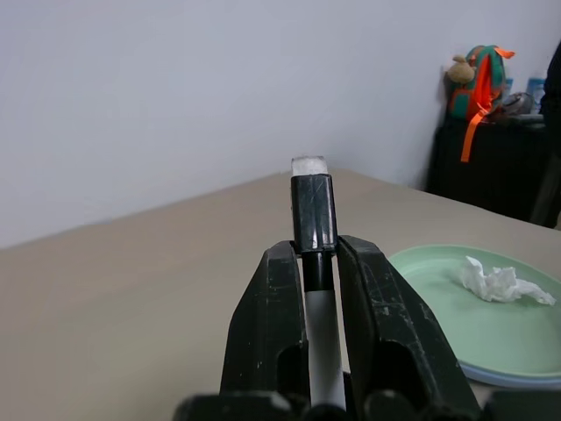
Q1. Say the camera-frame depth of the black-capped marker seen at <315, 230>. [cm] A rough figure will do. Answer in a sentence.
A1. Looking through the camera, the black-capped marker seen at <315, 230> is about 11 centimetres away.

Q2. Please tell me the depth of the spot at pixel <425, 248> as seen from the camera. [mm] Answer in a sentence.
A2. The spot at pixel <425, 248> lies at roughly 416 millimetres from the camera.

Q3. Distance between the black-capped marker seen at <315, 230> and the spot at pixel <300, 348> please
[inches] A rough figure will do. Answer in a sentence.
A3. The estimated distance from the spot at pixel <300, 348> to the black-capped marker seen at <315, 230> is 2 inches.

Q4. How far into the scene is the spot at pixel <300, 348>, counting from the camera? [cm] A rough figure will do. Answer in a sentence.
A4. The spot at pixel <300, 348> is at a depth of 6 centimetres.

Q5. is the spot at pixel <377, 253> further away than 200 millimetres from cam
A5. No

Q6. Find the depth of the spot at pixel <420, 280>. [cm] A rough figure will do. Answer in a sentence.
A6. From the viewpoint of this photo, the spot at pixel <420, 280> is 39 centimetres away.

